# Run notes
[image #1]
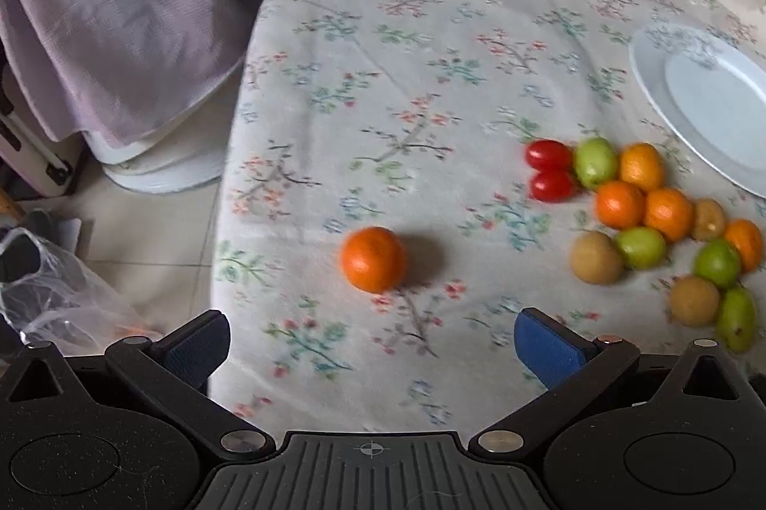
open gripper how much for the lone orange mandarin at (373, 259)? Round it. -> roughly 3 cm
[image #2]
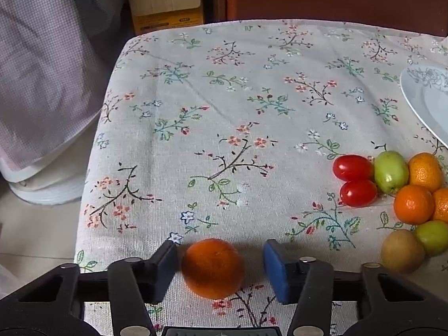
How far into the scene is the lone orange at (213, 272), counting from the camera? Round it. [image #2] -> roughly 14 cm
